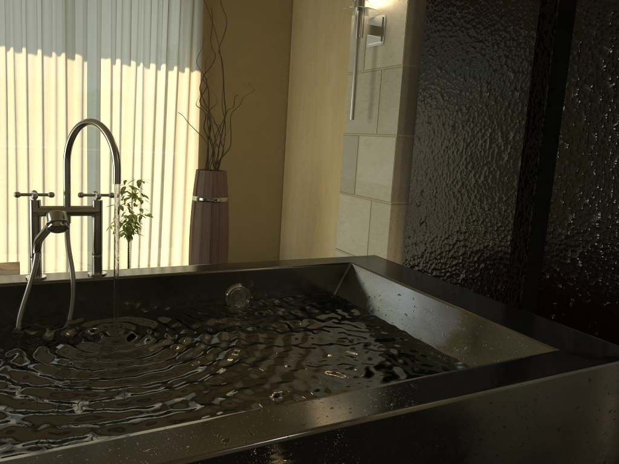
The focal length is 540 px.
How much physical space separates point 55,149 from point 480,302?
115 inches

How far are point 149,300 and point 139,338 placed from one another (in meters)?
0.22

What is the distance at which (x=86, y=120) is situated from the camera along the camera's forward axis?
1427 mm

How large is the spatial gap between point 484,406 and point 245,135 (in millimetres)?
3312

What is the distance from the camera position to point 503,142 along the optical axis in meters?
1.91

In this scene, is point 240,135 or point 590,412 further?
point 240,135

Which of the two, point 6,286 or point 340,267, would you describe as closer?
point 6,286

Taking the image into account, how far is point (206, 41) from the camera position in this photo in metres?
3.79

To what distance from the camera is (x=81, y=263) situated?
360 centimetres

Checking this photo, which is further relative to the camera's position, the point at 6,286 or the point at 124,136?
the point at 124,136

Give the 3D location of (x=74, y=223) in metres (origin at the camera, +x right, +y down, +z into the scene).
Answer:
(-1.55, 0.00, 3.53)

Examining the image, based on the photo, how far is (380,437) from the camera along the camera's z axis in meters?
0.88

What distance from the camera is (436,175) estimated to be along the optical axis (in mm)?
2222

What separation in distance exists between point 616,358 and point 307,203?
2.83 meters

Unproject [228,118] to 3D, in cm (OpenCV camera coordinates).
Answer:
(-60, -78, 396)

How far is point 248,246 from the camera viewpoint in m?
4.20

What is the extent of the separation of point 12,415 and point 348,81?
221cm

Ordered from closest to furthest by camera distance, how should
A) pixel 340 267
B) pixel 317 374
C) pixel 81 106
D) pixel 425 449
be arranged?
1. pixel 425 449
2. pixel 317 374
3. pixel 340 267
4. pixel 81 106

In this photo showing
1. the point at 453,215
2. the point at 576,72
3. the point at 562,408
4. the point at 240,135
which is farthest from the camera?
the point at 240,135

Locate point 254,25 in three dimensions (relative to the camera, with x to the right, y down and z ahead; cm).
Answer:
(-41, -146, 393)

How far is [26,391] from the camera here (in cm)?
111

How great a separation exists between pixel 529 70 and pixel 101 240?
58.6 inches

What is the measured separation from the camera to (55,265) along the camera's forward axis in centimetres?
354
